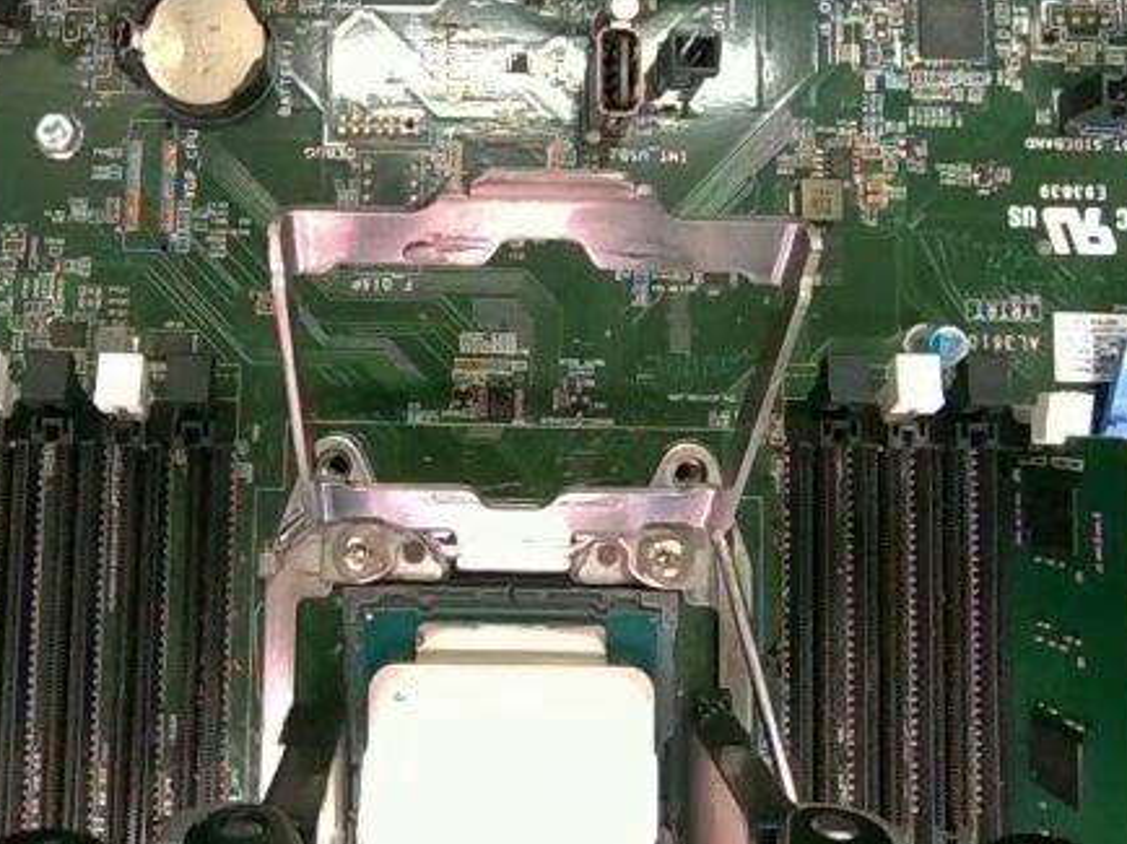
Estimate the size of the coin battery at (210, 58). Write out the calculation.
Actual size ~ 2.3 cm
Endpoints: (152, 0), (257, 105)
Size in the image = sqrt((257 - 152)**2 + (105 - 0)**2) = 148 px
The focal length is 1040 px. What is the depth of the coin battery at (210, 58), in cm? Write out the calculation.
Depth = focal length * actual size / size in the image = 1040 * 2.3 / 148 = 16.2 cm
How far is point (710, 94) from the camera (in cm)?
16.9
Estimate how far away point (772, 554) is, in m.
0.161
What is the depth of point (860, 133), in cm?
16.8
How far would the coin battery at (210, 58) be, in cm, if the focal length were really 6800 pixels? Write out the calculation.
Depth = focal length * actual size / size in the image = 6800 * 2.3 / 148 = 105.7 cm
